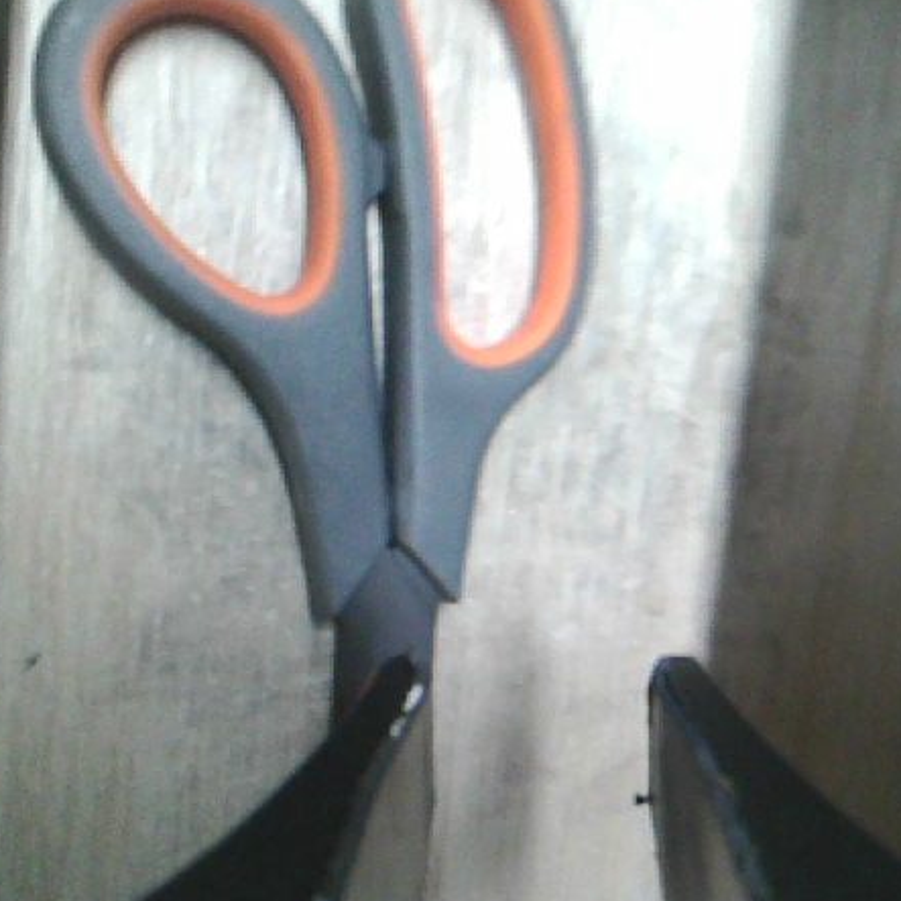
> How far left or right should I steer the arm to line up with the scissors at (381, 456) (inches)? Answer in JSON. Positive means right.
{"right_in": -1.1}
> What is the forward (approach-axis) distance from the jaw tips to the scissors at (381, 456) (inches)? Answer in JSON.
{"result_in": 1.8}
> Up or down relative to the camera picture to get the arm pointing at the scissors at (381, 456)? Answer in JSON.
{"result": "up"}
